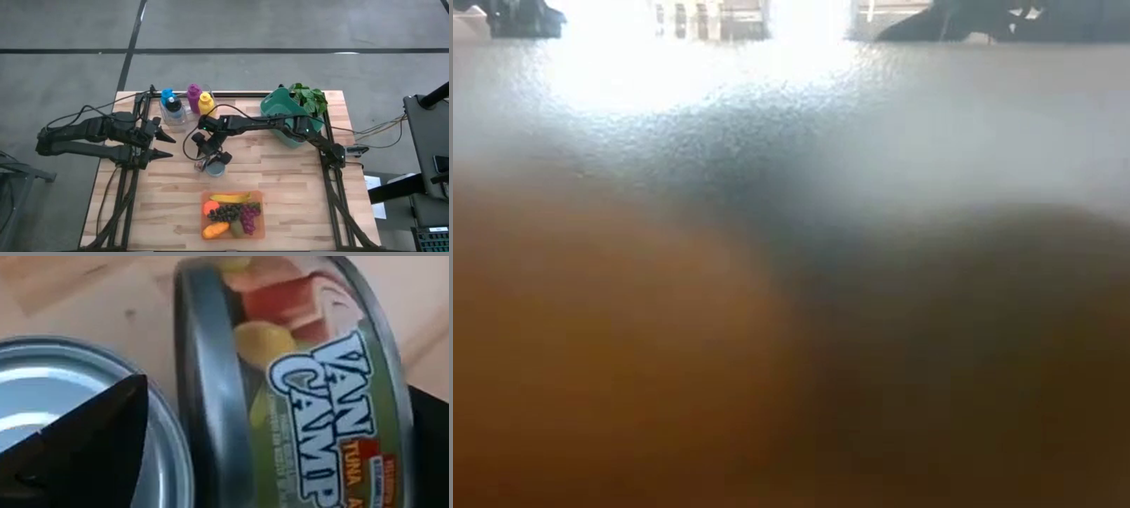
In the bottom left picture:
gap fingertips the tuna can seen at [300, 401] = 0.03 m
